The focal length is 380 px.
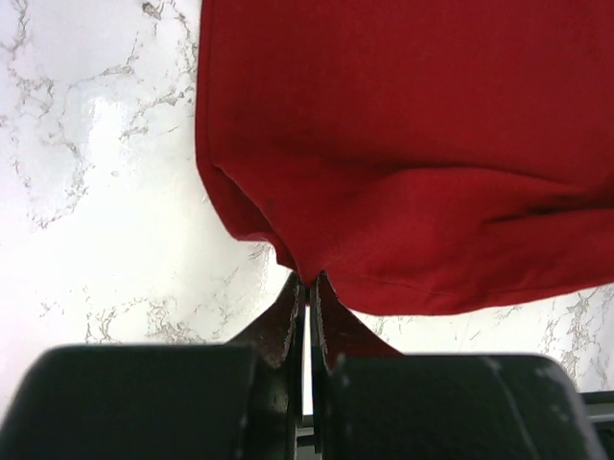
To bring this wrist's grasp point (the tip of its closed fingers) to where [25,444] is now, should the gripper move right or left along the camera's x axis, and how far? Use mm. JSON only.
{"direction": "left", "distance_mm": 21}

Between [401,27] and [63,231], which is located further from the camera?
[401,27]

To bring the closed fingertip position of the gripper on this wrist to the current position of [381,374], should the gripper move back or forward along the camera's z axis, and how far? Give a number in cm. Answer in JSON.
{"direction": "back", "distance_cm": 11.7}

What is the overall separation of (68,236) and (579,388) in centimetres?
55.7

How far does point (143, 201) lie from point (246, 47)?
4.45 inches

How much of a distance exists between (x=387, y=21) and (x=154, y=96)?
0.510 ft

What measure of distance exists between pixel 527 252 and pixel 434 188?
0.12 metres

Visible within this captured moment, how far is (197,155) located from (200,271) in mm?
79

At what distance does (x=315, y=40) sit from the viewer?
9.22 inches

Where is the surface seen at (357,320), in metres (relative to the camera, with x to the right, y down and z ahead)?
(0.011, 0.022, 0.094)

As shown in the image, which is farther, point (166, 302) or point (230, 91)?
point (166, 302)

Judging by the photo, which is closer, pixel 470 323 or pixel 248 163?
pixel 248 163

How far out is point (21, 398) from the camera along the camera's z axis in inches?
1.24

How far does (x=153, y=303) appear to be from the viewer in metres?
0.25

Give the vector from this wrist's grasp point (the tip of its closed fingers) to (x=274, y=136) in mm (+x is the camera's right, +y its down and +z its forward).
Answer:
(-23, -81, 96)

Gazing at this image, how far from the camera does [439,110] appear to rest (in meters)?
0.28

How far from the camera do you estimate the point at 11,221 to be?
0.700 ft

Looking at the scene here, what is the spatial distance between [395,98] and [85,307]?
0.819ft

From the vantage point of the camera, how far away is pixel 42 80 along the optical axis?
199 millimetres

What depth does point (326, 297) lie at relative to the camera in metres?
0.11

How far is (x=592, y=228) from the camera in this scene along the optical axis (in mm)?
332

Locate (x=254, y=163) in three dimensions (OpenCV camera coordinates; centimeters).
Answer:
(-3.7, -4.4, 24.0)

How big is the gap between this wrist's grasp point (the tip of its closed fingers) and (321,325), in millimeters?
59

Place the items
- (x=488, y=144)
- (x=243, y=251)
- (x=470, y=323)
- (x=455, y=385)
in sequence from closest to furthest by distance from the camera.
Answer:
1. (x=455, y=385)
2. (x=243, y=251)
3. (x=488, y=144)
4. (x=470, y=323)

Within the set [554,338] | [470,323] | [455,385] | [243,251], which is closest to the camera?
[455,385]

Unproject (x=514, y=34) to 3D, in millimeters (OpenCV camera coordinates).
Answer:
(151, -147, 277)

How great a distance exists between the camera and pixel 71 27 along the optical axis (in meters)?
0.20
